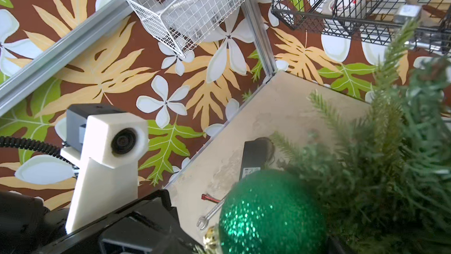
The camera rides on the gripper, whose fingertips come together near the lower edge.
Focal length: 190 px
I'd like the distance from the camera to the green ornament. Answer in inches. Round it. 3
